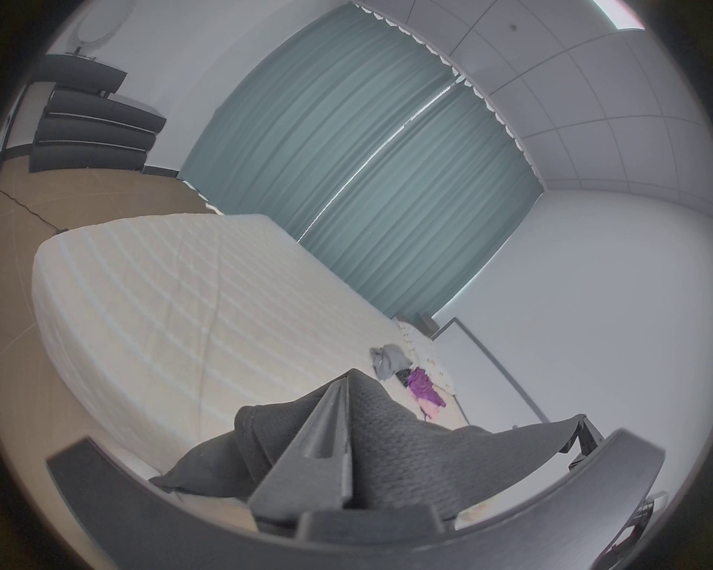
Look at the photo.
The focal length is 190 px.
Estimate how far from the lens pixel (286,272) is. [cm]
95.4 cm.
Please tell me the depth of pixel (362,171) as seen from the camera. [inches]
63.3 in.
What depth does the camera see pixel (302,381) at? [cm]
50.5 cm.
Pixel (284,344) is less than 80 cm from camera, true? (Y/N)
Y.
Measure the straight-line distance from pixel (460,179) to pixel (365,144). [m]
1.000 m.
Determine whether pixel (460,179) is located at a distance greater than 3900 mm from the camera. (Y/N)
N.
